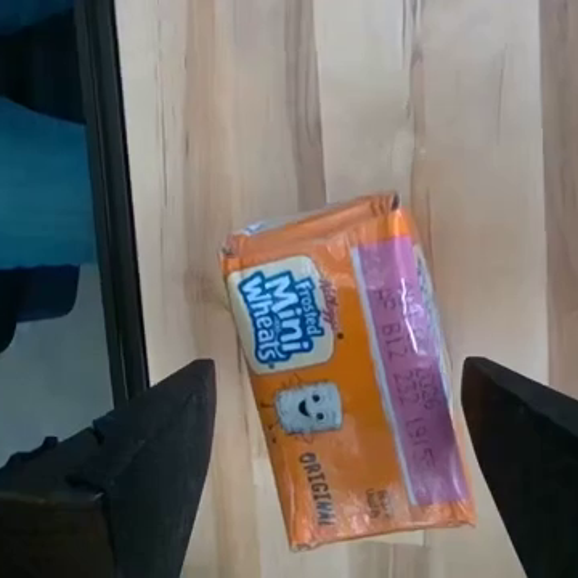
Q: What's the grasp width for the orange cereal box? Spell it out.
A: forty-one millimetres
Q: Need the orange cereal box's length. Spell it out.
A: sixty-eight millimetres
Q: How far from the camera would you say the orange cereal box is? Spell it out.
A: one hundred six millimetres
